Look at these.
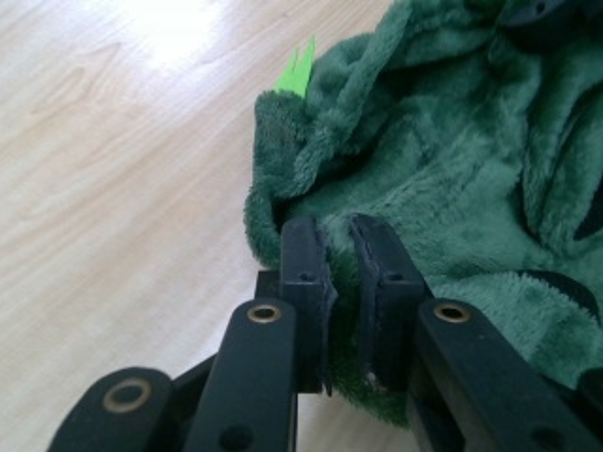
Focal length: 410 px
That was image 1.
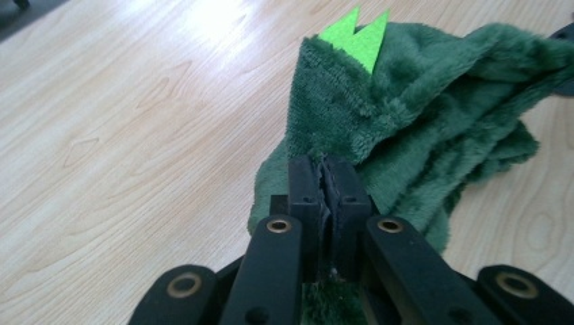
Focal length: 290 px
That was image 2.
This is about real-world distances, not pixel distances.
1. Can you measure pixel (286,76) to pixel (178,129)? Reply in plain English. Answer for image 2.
The direct distance between pixel (286,76) and pixel (178,129) works out to 95 mm.
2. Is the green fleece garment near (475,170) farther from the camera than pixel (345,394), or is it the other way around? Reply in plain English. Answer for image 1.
As for the green fleece garment near (475,170) and pixel (345,394), the farther away is the green fleece garment near (475,170).
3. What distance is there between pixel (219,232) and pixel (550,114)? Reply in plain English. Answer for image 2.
As the crow flies, pixel (219,232) to pixel (550,114) is 236 mm.
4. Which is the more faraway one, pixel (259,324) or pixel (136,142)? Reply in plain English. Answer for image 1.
Of pixel (259,324) and pixel (136,142), the more remote from the camera is pixel (136,142).
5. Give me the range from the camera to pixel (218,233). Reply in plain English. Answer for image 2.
Pixel (218,233) sits 184 mm from the camera.
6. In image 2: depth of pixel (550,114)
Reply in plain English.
Measured from the camera, pixel (550,114) is 200 mm away.
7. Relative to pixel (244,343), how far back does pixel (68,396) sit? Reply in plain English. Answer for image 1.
The distance from the camera to pixel (68,396) exceeds that to pixel (244,343) by 85 mm.
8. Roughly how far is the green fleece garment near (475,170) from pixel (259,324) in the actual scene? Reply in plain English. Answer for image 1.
distance from the green fleece garment near (475,170) to pixel (259,324) is roughly 82 mm
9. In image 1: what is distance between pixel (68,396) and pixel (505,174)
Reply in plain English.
Between pixel (68,396) and pixel (505,174), the distance is 169 mm.
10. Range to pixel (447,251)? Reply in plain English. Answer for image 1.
The range from the camera to pixel (447,251) is 107 mm.
